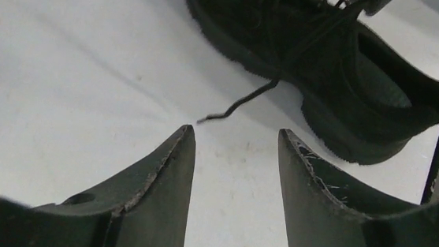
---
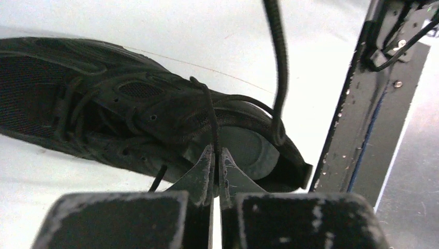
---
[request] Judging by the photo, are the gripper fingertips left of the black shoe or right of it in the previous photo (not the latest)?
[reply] Left.
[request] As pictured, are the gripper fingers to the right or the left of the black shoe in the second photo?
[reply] Right.
